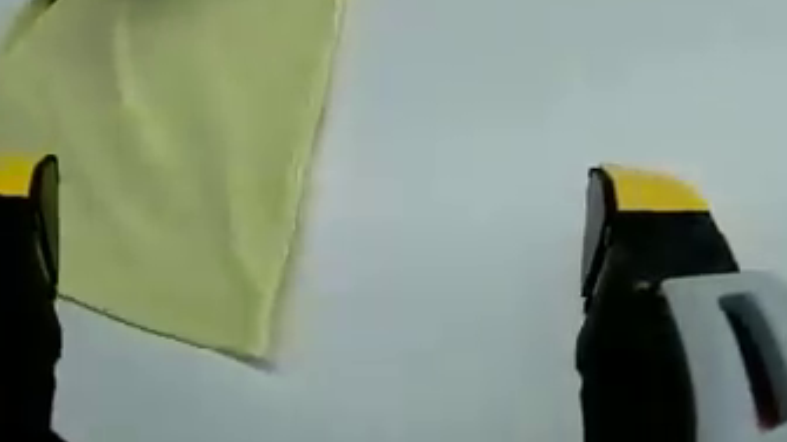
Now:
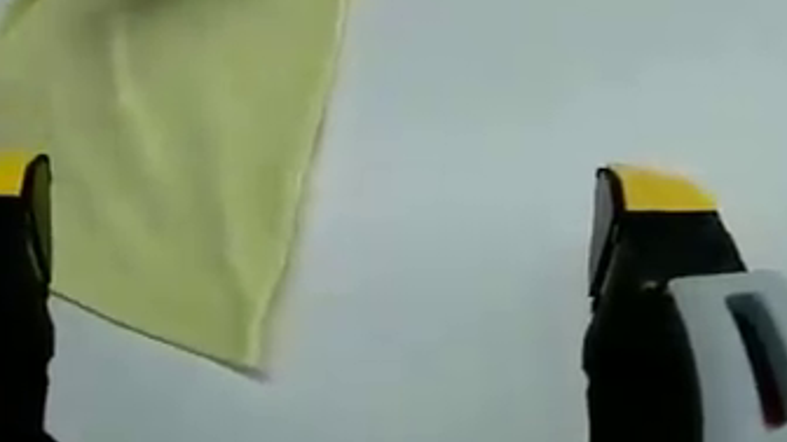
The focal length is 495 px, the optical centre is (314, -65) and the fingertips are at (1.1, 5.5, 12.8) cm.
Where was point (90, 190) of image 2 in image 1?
[98, 196]
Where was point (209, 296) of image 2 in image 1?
[216, 287]
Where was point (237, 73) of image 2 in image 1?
[238, 70]
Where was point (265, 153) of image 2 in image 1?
[268, 145]
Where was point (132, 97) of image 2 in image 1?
[136, 100]
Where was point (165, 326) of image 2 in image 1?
[172, 322]
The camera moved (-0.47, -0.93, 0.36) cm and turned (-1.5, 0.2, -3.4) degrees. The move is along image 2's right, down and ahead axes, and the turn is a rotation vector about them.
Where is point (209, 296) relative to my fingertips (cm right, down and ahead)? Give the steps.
Same point in image 1: (216, 287)
Lens distortion: too large to triangulate
Depth by eye ≈ 14.1 cm
Right of the camera ≈ -3.8 cm
Down from the camera ≈ 13.1 cm
Offset = (right, down, depth) - fingertips = (-3.8, 13.1, 14.1) - (1.1, 5.5, 12.8) = (-4.9, 7.6, 1.3) cm
Between the fingers? no
